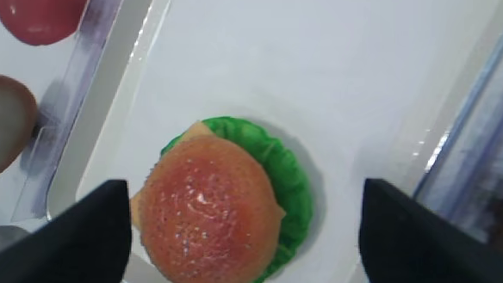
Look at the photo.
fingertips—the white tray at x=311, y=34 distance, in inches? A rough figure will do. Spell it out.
eight inches
